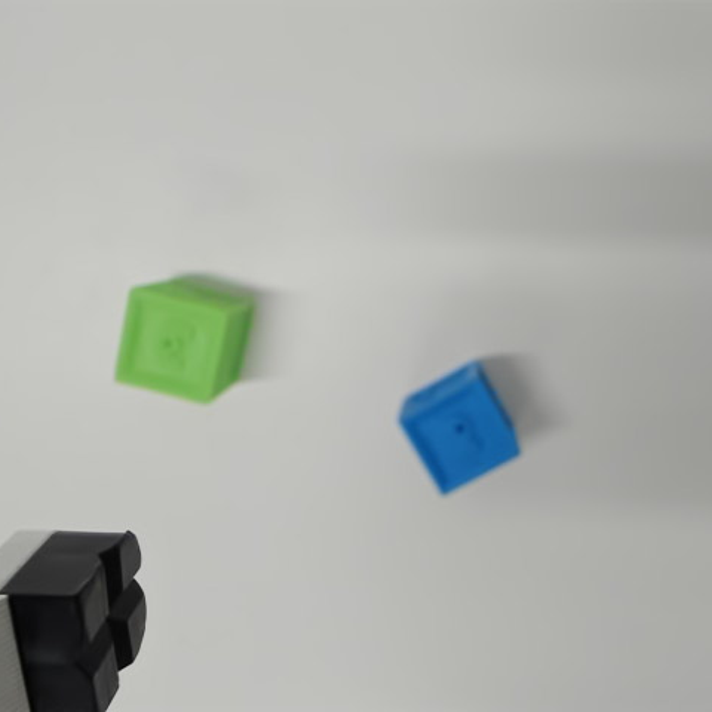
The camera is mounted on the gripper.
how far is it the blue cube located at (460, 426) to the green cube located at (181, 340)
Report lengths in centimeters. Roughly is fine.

about 16 cm

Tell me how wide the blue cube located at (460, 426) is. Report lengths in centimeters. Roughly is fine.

about 6 cm

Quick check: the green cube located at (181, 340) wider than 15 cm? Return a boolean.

false

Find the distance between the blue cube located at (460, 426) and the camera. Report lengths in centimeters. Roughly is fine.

about 43 cm

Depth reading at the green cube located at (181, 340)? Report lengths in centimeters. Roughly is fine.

about 42 cm

